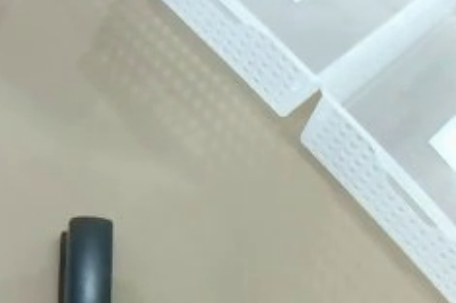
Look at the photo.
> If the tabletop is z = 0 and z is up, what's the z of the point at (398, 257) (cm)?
It's 0cm up.
